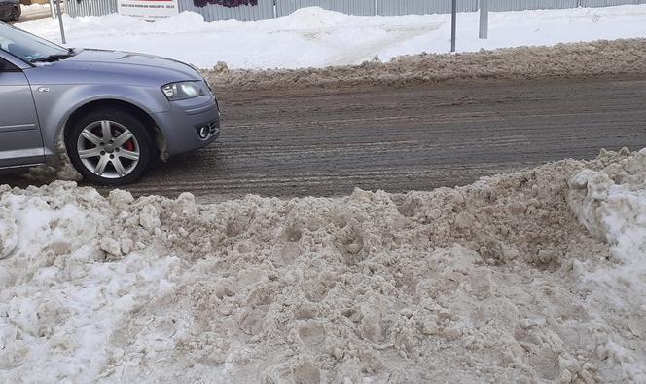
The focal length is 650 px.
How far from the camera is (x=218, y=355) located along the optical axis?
11.6ft

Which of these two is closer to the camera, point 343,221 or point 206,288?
point 206,288

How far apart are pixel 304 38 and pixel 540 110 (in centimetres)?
898

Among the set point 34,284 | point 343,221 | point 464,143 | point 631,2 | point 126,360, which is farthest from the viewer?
point 631,2

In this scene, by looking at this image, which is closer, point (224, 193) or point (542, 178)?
point (542, 178)

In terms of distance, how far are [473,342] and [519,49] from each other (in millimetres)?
10828

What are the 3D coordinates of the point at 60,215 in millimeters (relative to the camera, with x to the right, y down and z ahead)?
(-1928, 175, 4770)

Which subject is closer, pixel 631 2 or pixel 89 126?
pixel 89 126

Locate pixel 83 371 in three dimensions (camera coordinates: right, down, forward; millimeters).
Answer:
(-1253, 938, 3389)

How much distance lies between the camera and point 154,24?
66.7ft

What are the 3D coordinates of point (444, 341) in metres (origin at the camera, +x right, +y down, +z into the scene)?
(0.67, 0.83, 3.59)

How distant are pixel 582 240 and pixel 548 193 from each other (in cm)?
65

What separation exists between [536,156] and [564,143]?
638 millimetres

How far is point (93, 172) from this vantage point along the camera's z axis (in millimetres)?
6520

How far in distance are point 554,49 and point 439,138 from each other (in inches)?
250

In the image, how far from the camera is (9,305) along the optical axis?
3.92 metres

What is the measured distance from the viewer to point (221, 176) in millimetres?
6855

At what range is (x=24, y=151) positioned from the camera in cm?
630

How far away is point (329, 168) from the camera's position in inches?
276

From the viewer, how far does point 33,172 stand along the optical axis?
6.85 m

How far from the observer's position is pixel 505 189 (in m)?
5.25

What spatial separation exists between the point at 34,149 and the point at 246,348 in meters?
3.85

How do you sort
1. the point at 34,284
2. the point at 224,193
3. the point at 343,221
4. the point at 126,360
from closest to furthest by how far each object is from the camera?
the point at 126,360 → the point at 34,284 → the point at 343,221 → the point at 224,193
